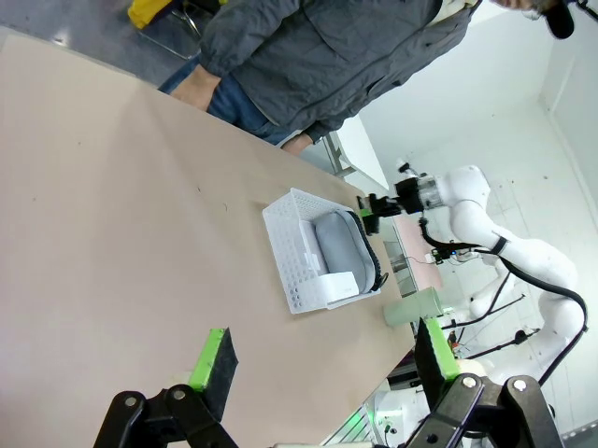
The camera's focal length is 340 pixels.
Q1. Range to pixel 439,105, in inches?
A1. Approx. 105.4in.

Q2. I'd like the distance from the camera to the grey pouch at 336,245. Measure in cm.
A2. Approx. 72.2cm.

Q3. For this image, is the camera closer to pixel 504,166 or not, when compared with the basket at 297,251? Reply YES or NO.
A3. NO.

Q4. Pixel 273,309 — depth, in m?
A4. Approx. 0.525m.

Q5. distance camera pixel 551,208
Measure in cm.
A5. Approx. 252.6cm.

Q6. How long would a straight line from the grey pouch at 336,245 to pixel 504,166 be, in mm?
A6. Approx. 2925mm.

